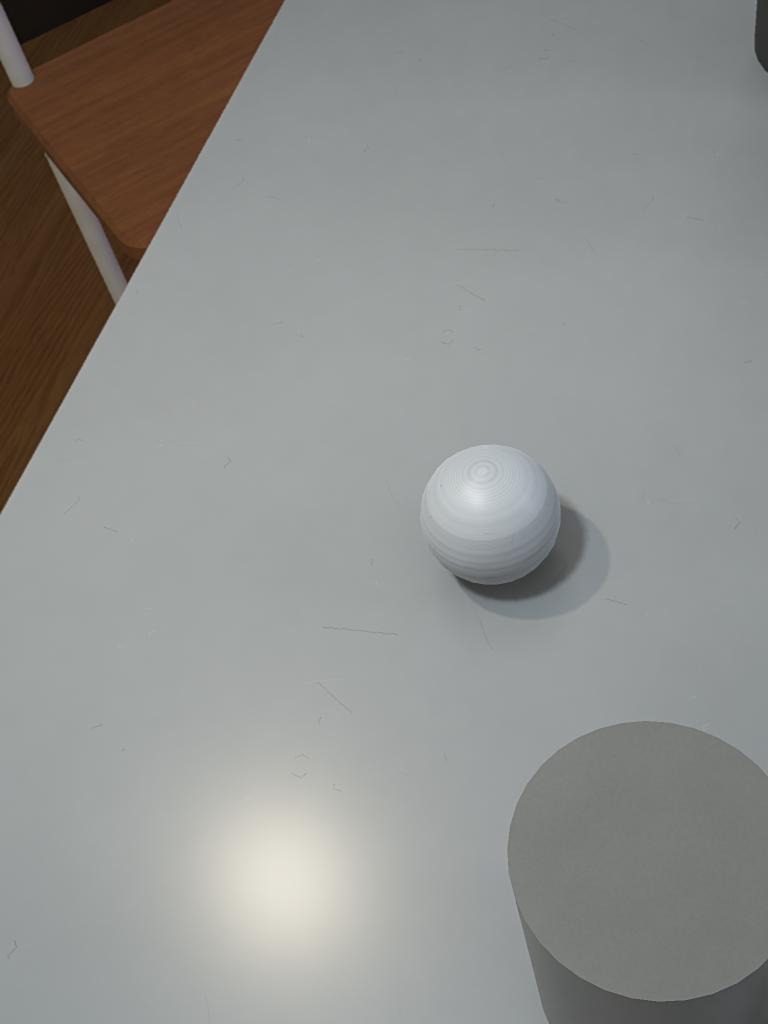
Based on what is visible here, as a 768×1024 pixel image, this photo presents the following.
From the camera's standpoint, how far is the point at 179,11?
5.124ft

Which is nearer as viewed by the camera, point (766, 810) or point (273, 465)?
point (766, 810)

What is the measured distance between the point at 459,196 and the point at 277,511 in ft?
0.55

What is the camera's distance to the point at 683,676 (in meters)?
0.36

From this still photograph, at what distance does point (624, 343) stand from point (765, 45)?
166mm

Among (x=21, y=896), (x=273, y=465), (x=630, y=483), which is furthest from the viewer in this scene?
(x=273, y=465)

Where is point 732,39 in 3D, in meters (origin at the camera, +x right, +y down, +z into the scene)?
(0.151, -0.204, 0.538)

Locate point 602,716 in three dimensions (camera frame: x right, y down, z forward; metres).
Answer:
(0.063, 0.059, 0.358)

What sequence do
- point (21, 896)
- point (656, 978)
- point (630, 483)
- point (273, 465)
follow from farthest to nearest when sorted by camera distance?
point (273, 465) → point (630, 483) → point (21, 896) → point (656, 978)

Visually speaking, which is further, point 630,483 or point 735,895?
point 630,483

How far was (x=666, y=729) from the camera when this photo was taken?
265 mm

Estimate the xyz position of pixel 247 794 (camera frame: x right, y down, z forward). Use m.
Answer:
(-0.040, 0.082, 0.363)

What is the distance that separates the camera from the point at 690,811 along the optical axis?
253 mm

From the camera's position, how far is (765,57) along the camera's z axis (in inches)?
20.35

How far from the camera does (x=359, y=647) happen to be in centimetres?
38.6

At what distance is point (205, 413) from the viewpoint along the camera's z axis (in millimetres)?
458

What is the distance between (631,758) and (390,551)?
157mm

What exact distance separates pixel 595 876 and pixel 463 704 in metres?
0.12

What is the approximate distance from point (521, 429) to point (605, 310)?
0.06 m

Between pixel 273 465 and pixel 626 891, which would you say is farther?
pixel 273 465

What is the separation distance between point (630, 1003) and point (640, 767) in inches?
1.85

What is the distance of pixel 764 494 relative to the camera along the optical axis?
0.39 m

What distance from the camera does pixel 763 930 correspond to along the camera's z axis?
0.24m
